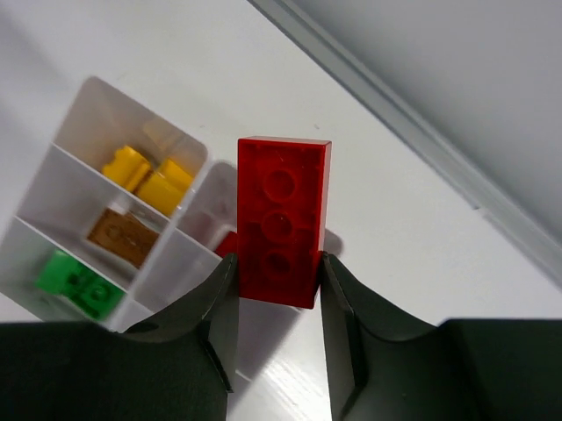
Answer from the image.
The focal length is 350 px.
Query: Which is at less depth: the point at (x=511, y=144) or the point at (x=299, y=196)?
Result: The point at (x=299, y=196).
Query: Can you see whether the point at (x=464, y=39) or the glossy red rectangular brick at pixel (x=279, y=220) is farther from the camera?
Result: The point at (x=464, y=39).
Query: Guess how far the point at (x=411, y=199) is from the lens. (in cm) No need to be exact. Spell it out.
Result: Thirty-seven centimetres.
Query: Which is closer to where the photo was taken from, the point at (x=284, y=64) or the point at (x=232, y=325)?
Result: The point at (x=232, y=325).
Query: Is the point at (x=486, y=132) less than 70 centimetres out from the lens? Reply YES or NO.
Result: YES.
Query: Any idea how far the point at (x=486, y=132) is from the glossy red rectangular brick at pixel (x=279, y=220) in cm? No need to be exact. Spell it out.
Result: Thirty-five centimetres.
